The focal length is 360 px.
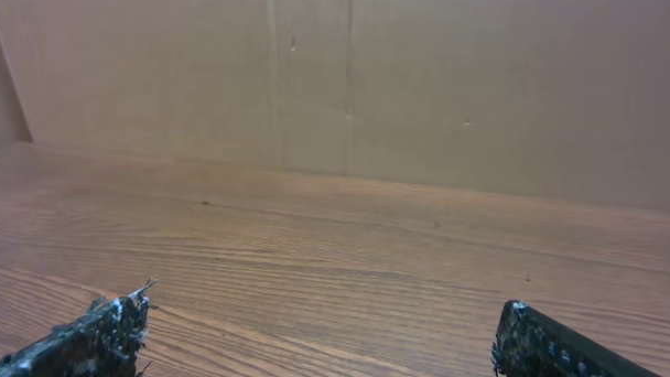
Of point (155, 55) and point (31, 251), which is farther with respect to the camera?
point (155, 55)

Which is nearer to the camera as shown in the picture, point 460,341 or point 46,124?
point 460,341

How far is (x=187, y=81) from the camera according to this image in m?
0.685

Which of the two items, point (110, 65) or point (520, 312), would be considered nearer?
point (520, 312)

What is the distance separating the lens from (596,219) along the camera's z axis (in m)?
0.510

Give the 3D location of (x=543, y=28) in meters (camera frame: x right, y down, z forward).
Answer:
(0.287, -0.220, 0.493)

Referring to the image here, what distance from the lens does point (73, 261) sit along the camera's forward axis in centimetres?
42.7

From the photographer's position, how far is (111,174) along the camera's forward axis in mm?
680

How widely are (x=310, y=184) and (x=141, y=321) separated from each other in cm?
53.8

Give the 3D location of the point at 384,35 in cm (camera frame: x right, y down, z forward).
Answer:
(7.6, -23.8, 55.5)

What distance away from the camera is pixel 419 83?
22.36 inches

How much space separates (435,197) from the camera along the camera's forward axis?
1.896ft

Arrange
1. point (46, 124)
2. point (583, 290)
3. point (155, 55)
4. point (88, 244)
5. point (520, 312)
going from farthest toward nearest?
point (46, 124)
point (155, 55)
point (88, 244)
point (583, 290)
point (520, 312)

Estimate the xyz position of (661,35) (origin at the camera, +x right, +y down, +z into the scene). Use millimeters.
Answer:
(416, -194, 463)

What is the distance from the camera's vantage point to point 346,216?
525 mm

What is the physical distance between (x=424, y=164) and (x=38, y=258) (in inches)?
22.44

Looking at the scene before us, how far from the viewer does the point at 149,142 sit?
771 mm

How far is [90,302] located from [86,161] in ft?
1.657

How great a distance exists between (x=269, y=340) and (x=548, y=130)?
49.2 cm

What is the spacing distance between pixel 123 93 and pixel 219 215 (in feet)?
1.387

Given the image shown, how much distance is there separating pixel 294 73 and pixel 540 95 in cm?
38.8

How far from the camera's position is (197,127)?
71.9 centimetres

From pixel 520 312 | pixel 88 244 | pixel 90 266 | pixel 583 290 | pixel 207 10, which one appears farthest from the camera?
pixel 207 10
